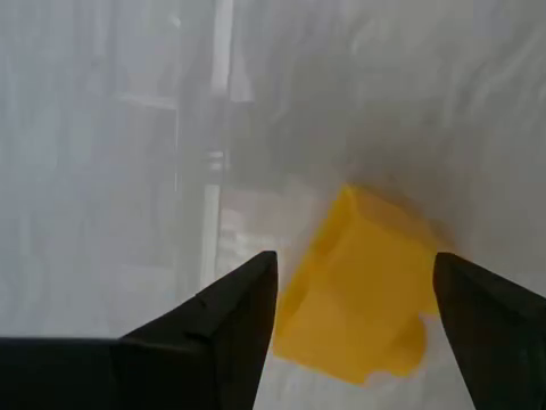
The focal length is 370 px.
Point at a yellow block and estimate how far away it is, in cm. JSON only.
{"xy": [357, 284], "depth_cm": 12.2}
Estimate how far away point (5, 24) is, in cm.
12.2
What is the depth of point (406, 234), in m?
0.12
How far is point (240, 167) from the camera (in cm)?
14.3
